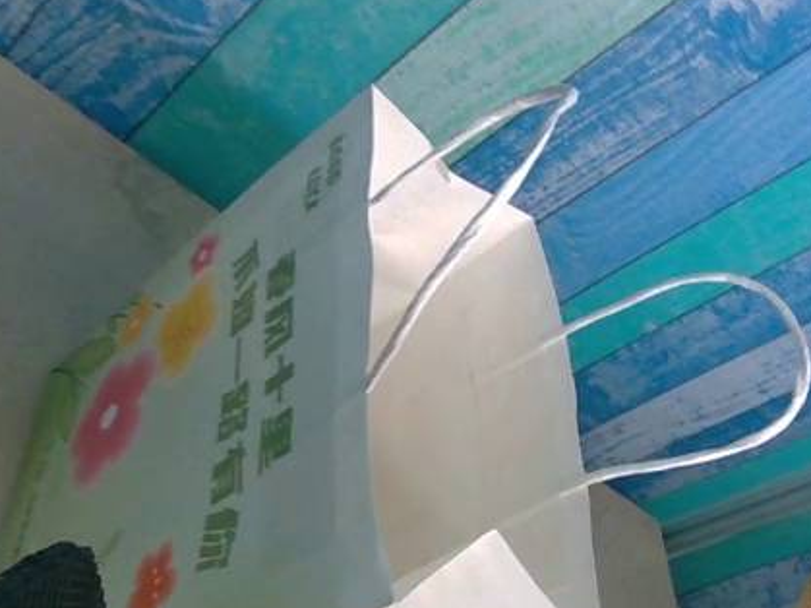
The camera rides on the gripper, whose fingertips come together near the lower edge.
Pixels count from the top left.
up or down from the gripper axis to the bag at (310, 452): down
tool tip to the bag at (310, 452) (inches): 5.3
